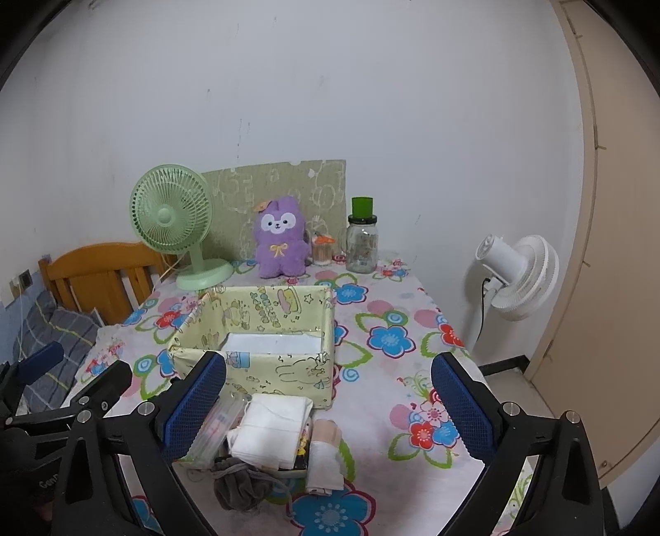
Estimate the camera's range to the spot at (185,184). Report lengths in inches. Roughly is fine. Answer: 18
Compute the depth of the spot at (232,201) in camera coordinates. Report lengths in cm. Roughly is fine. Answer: 69
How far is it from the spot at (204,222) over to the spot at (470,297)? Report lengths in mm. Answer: 925
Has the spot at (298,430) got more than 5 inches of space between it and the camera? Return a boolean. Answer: True
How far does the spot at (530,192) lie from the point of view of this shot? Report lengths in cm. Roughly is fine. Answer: 69
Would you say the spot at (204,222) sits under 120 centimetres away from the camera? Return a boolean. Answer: True
